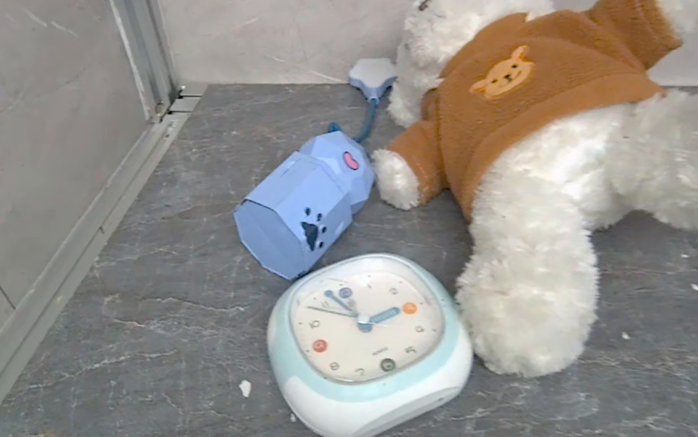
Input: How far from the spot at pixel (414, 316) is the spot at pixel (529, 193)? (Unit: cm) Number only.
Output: 9.4
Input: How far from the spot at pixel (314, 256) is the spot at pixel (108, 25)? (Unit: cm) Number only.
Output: 34.9
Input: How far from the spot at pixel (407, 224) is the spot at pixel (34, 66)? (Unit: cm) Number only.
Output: 32.5
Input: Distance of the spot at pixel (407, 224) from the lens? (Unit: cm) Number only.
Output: 38.5
